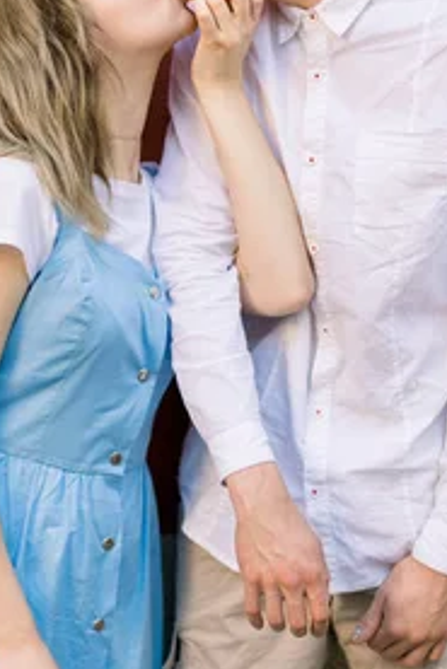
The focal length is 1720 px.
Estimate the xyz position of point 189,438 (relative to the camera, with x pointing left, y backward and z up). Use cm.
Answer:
(6, -280, -17)

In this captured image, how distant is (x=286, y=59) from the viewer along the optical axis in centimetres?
268

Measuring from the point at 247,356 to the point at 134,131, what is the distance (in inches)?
15.7

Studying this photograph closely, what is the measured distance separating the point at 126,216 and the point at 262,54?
33cm

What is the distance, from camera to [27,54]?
2.55m

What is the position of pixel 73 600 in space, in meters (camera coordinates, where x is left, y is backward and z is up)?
(0.22, -2.53, -0.39)

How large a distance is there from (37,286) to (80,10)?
445 millimetres

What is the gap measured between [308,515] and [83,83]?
74cm

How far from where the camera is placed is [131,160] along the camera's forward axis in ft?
8.76

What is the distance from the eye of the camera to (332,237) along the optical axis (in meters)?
2.60

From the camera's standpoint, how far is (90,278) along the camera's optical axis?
97.6 inches

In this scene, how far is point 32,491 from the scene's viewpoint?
251 cm

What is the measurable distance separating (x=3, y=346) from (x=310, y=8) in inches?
27.9

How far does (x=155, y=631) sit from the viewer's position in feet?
9.00

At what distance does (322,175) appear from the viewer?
2.60m

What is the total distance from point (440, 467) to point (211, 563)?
407 millimetres

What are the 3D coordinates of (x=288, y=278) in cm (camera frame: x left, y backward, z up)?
(-10, -259, 8)

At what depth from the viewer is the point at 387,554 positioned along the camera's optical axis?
2.63 meters
